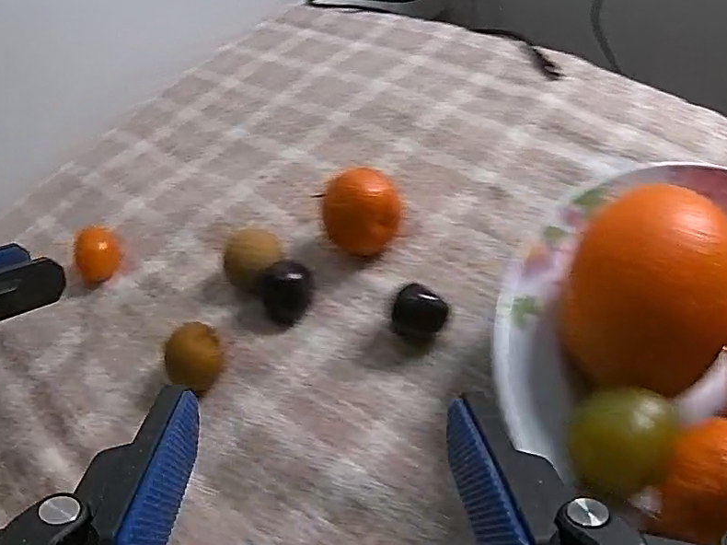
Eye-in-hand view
Input: To slide the small orange fruit at pixel x=362, y=202 until it touches the smooth round green fruit at pixel x=623, y=430, which way, right or left, must the small orange fruit at pixel x=362, y=202 be pushed as seen in the image?
Output: right
Input: Would the claim 'the small orange fruit at pixel x=362, y=202 sits to the left of the smooth round green fruit at pixel x=623, y=430 from the camera's view' be a mistake?
Output: no
Input: Sweeping your gaze down the frame from its upper edge, which would you notice first, the smooth round green fruit at pixel x=623, y=430 or the small orange fruit at pixel x=362, y=202?
Output: the small orange fruit
